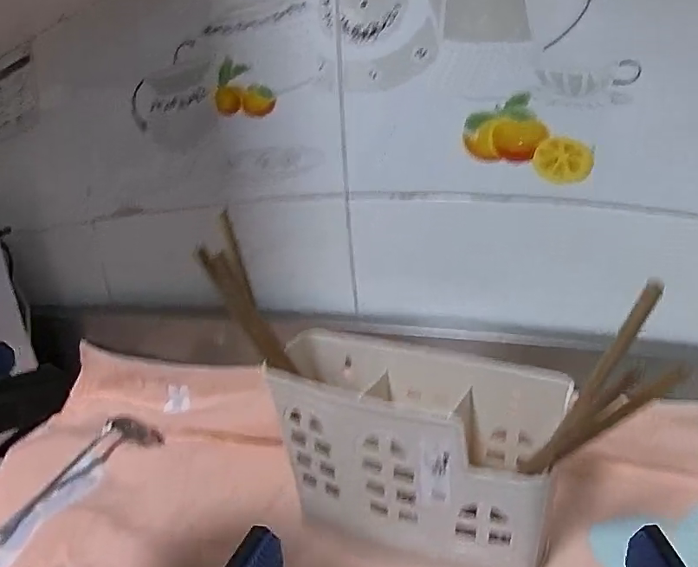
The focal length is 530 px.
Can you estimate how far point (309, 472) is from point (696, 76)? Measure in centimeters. roughly 40.5 centimeters
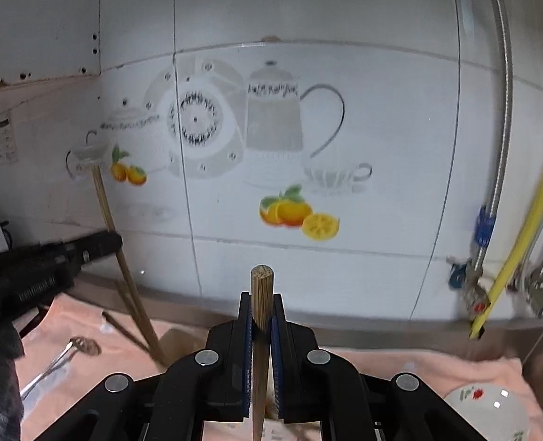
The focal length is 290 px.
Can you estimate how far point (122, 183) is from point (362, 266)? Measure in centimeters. roughly 35.8 centimeters
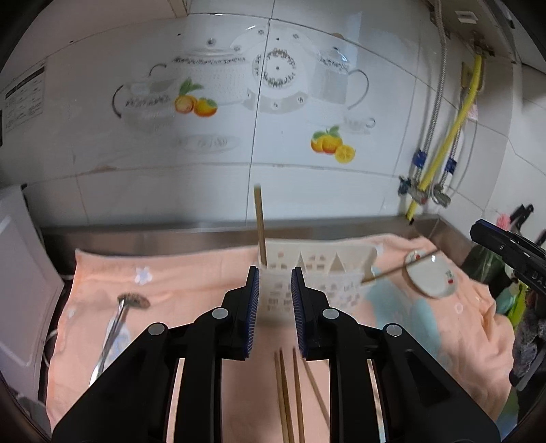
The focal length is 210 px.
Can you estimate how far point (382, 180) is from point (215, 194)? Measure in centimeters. roughly 36.0 centimeters
